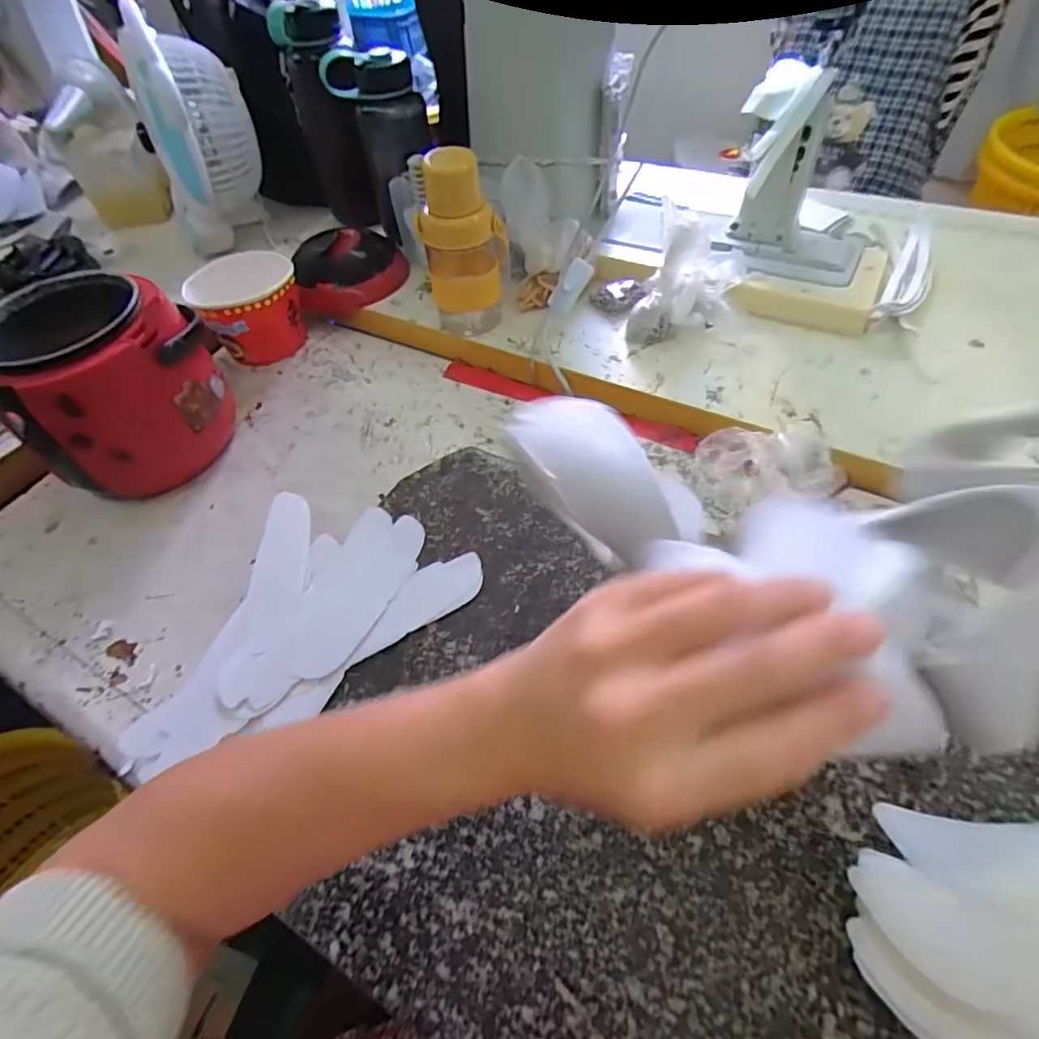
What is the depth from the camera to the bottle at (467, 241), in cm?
64.4
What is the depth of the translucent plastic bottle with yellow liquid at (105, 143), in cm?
94.6
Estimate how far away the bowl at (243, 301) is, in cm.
71.5
